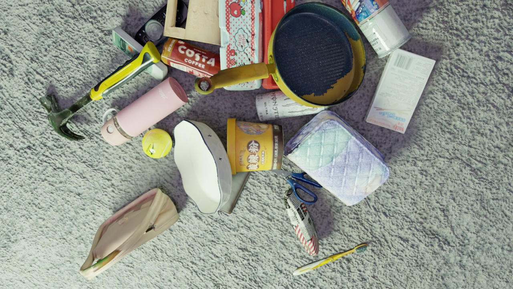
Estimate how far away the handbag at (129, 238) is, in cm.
79.0
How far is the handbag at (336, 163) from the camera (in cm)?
76.4
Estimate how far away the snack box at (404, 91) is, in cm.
75.0
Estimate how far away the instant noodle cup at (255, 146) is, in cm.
77.2
